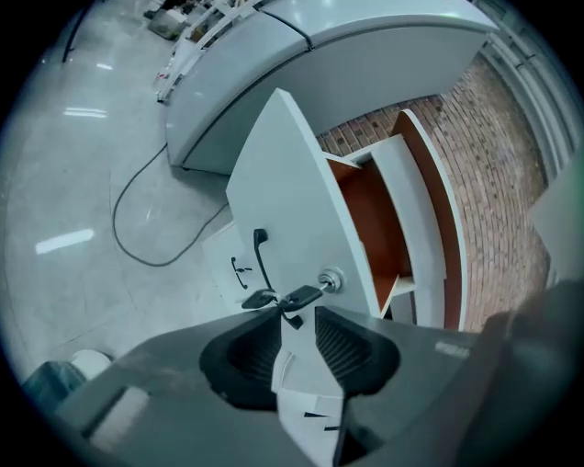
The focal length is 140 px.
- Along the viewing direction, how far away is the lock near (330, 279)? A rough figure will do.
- about 102 mm
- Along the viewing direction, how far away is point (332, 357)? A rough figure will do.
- about 70 mm
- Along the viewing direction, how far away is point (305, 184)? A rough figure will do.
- about 91 mm
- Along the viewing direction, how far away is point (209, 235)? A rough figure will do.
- about 560 mm
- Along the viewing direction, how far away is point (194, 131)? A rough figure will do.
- about 370 mm
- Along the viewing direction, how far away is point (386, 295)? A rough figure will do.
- about 231 mm
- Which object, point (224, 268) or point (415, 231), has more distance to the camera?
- point (224, 268)
